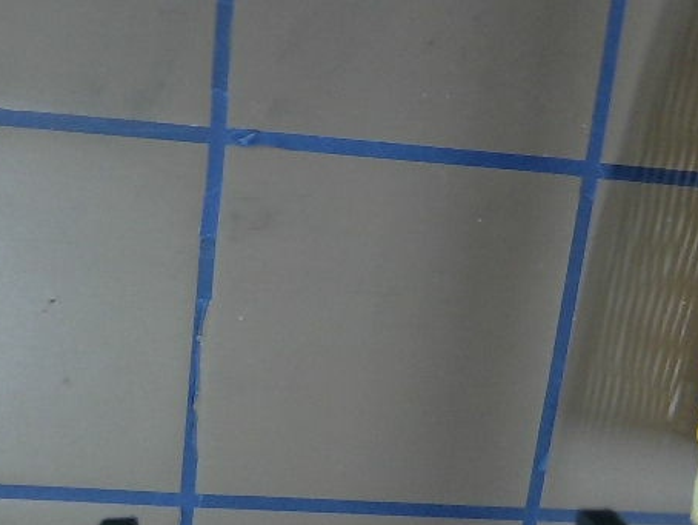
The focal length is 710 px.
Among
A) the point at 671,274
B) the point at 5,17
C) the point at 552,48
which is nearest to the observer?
the point at 5,17

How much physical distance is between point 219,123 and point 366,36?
0.103 metres

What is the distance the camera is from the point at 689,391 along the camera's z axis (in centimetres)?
50.5

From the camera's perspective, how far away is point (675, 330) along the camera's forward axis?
1.624 feet

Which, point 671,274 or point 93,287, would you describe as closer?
point 93,287

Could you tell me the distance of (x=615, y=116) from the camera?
46.1 centimetres

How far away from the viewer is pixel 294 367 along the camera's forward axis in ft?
1.521

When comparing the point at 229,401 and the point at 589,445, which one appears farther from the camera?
the point at 589,445

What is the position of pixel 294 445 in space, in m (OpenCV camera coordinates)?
(-0.037, 0.123, 0.474)

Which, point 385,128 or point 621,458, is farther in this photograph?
point 621,458

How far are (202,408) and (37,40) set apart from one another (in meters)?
0.247

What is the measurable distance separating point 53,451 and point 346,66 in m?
0.309

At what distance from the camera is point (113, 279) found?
436 mm

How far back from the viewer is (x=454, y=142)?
0.450 metres

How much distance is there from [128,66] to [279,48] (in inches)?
3.54

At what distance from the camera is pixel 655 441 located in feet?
1.672

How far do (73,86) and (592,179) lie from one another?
328 millimetres

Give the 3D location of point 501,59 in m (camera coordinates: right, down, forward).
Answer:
(0.094, -0.125, 0.444)

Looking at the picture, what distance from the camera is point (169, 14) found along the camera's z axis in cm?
41.2

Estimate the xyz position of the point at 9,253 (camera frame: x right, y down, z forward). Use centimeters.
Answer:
(-20.8, -0.6, 42.5)

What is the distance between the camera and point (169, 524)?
1.549ft

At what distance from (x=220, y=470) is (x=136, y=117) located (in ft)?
0.770

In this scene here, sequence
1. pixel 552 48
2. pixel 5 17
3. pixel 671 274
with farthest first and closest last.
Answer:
1. pixel 671 274
2. pixel 552 48
3. pixel 5 17
